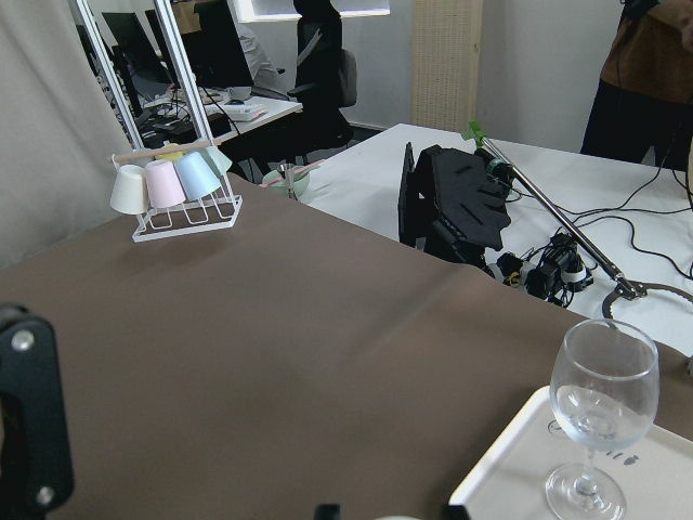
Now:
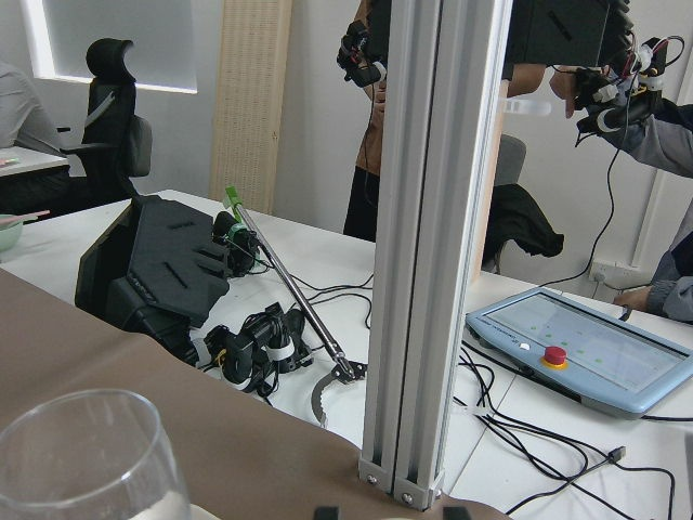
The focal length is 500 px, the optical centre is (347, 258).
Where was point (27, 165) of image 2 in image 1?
[273, 114]
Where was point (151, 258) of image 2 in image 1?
[452, 202]
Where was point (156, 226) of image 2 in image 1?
[447, 174]
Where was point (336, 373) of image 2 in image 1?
[619, 291]
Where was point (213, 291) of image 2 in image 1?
[500, 225]
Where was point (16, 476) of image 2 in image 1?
[578, 362]
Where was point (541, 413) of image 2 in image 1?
out of view
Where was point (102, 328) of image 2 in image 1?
[432, 260]
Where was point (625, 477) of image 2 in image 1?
out of view
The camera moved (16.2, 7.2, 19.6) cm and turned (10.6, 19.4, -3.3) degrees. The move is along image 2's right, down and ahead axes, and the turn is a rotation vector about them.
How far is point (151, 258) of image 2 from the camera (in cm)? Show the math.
Same point in image 1: (452, 202)
Lens distortion: small
Without the rotation = (452, 202) rotated by (-10.6, -19.4, 3.3) degrees = (281, 297)
Disparity in x = 281 - 151 = 130 px
Pixels from centre = 281 - 347 = -66 px
Depth = (focal length · move right - pixels from centre · move ahead) / disparity = (500 · 16.2 - (-66) · 19.6) / 130 = (8100 - (-1293.6)) / 130 = 9393.6 / 130 = 72.3 cm
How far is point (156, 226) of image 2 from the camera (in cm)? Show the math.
Same point in image 1: (447, 174)
Lens distortion: small
Without the rotation = (447, 174) rotated by (-10.6, -19.4, 3.3) degrees = (277, 269)
Disparity in x = 277 - 156 = 121 px
Pixels from centre = 277 - 347 = -70 px
Depth = (focal length · move right - pixels from centre · move ahead) / disparity = (500 · 16.2 - (-70) · 19.6) / 121 = (8100 - (-1372)) / 121 = 9472 / 121 = 78.3 cm
